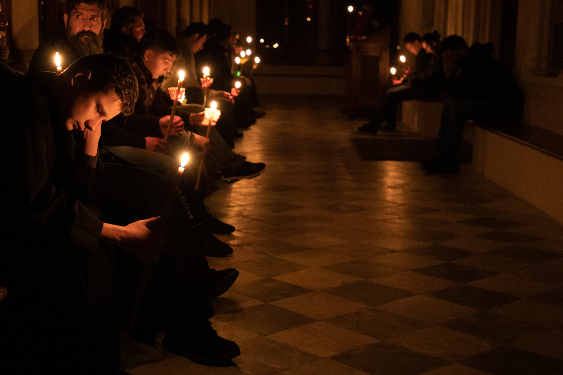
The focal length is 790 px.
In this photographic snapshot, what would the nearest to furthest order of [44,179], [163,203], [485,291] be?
[44,179], [163,203], [485,291]

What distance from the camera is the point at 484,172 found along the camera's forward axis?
7862 mm

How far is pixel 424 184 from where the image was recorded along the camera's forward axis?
7.30m

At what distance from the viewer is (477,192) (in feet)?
22.9

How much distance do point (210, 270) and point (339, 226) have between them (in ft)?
6.32

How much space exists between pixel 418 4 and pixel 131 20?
40.8 ft

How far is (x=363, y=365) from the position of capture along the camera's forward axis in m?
3.06

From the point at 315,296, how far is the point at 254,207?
2.25 metres

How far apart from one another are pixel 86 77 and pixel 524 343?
2105mm

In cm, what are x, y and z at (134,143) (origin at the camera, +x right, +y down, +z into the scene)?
(-79, -24, 420)

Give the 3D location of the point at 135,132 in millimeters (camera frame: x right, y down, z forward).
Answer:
(-825, -310, 4403)

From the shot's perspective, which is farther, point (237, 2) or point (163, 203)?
point (237, 2)

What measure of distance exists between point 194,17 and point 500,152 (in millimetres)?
9040

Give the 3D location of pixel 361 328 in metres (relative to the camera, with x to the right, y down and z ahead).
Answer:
(0.35, 0.61, 3.47)

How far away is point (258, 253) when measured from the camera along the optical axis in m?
4.71

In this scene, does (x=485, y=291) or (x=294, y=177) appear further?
(x=294, y=177)

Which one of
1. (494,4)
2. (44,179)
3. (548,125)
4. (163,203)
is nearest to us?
(44,179)

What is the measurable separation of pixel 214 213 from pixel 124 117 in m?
2.20

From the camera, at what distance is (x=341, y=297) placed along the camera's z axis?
3.89m

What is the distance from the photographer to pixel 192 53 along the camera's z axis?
26.0 feet

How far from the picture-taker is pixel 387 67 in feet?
42.9

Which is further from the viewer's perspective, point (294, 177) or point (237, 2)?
point (237, 2)

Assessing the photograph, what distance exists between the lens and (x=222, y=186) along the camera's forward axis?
697cm
